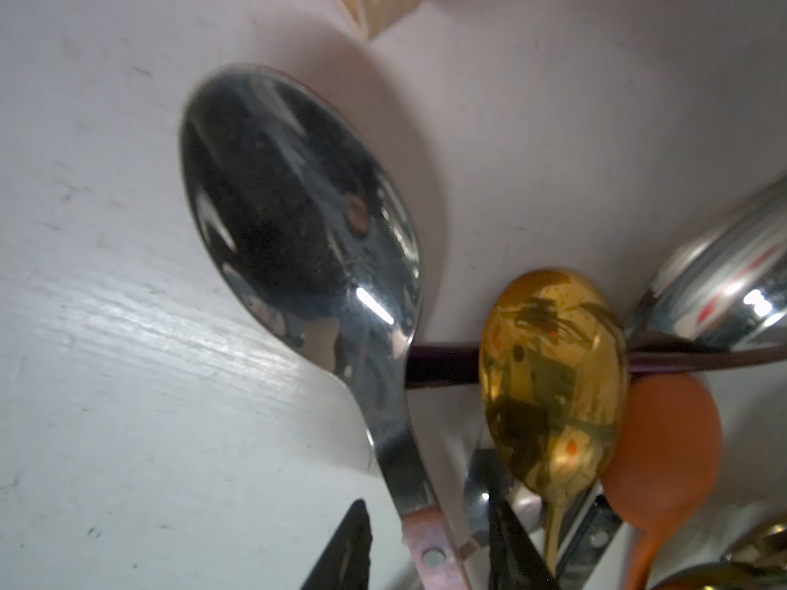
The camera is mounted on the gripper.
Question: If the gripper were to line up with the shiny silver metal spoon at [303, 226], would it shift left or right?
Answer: Left

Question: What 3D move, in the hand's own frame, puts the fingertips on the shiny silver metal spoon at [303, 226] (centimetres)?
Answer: Left: 2.4 cm, then up: 7.2 cm, then forward: 0.6 cm

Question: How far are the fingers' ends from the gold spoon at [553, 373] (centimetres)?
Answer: 5.0 cm

